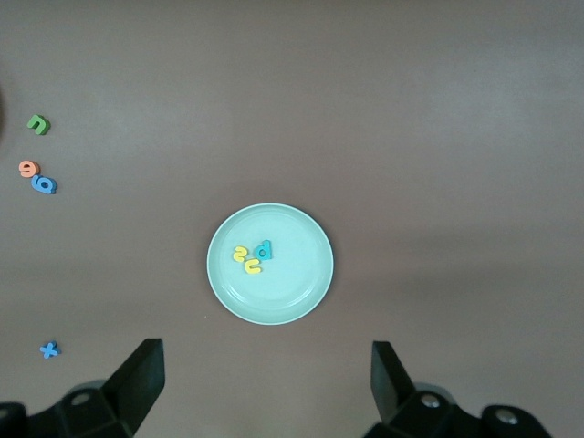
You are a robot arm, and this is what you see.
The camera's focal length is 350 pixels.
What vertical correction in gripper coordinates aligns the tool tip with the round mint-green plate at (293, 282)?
In the gripper's frame, the vertical correction needed to align with the round mint-green plate at (293, 282) is 9.0 cm down.
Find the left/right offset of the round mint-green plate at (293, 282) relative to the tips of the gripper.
1.3 cm to the right to line up with the round mint-green plate at (293, 282).
